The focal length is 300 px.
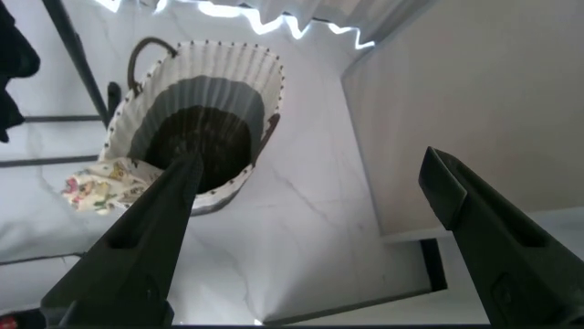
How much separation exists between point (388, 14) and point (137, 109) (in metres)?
1.19

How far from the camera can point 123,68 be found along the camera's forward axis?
1057mm

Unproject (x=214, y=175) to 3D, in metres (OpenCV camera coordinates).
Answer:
(-0.266, 0.038, 1.070)

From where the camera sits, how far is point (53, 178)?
2.939 feet

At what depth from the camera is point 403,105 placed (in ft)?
3.73

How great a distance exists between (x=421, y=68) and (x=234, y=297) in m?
1.03

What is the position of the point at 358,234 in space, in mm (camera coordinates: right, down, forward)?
(284, 282, 1212)

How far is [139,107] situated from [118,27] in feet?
2.01

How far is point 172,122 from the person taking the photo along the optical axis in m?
0.96

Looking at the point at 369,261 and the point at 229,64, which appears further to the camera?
the point at 369,261

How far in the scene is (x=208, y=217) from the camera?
1.02 metres

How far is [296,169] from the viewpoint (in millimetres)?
1193

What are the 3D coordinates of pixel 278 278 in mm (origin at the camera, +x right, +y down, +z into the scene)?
(-35, 399, 1046)

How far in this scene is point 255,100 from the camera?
928 millimetres

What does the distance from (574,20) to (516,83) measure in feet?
0.57

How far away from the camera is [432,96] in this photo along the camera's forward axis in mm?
1033

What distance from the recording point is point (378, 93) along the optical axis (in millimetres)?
1241

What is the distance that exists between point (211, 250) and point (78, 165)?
0.50m

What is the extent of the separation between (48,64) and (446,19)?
1.34 meters

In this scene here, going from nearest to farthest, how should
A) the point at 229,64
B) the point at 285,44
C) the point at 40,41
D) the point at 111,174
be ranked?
the point at 111,174
the point at 229,64
the point at 40,41
the point at 285,44

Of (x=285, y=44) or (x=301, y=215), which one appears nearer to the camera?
(x=301, y=215)

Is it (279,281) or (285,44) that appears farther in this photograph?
(285,44)

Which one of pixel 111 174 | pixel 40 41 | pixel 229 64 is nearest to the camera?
pixel 111 174
